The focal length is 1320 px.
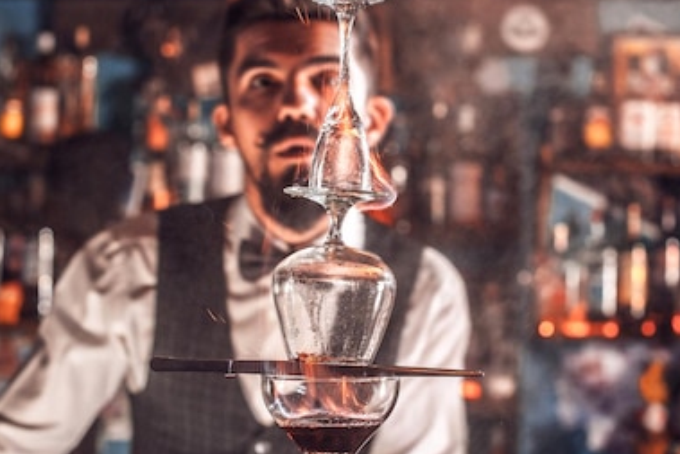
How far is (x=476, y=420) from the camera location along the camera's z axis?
3.83 metres

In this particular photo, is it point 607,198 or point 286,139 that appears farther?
point 607,198

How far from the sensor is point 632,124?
4063mm

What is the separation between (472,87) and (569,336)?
81cm

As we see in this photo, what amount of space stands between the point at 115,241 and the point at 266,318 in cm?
48

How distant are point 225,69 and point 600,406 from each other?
168cm

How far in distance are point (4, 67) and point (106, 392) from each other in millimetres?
1230

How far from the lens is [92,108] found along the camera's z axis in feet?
13.2

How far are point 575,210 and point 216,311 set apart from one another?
1499 mm

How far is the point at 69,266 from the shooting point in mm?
3441

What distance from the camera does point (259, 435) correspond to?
3.18 metres

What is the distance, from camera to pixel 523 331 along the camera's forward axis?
156 inches

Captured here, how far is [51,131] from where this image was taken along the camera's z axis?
3.96m

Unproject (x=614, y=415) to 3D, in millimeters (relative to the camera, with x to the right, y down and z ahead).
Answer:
(879, 603, 4195)

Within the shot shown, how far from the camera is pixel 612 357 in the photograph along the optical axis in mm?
4236

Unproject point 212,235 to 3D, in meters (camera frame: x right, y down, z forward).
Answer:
(-0.32, 0.02, 3.29)

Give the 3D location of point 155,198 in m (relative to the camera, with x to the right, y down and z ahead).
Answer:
(-0.53, -0.08, 3.79)

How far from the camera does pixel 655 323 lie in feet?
13.2

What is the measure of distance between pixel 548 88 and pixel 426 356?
125 cm

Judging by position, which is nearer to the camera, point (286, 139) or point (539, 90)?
point (286, 139)

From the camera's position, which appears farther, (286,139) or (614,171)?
(614,171)
